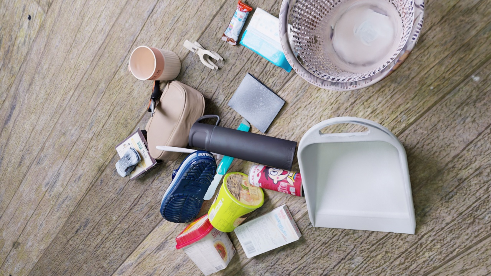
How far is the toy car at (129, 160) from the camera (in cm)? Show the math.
Edges: (138, 152), (118, 174)
Real size across the line of sight ≈ 8.2 cm
Size in pixels = √((138 - 118)² + (174 - 152)²) = 30 px
Focal length ≈ 350 px
Depth = focal length · real size / size in pixels = 350 · 8.2 / 30 = 95.7 cm
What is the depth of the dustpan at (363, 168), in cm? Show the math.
Edges: (300, 172), (409, 172)
Real size across the line of sight ≈ 21.9 cm
Size in pixels = 409 - 300 = 109 px
Depth = focal length · real size / size in pixels = 350 · 21.9 / 109 = 70.3 cm
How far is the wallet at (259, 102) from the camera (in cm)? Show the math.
Edges: (237, 88), (274, 118)
Real size across the line of sight ≈ 11.5 cm
Size in pixels = √((274 - 237)² + (118 - 88)²) = 48 px
Depth = focal length · real size / size in pixels = 350 · 11.5 / 48 = 83.9 cm
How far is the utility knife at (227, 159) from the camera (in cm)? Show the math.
Edges: (247, 121), (204, 200)
Real size across the line of sight ≈ 21.5 cm
Size in pixels = √((247 - 204)² + (200 - 121)²) = 90 px
Depth = focal length · real size / size in pixels = 350 · 21.5 / 90 = 83.6 cm
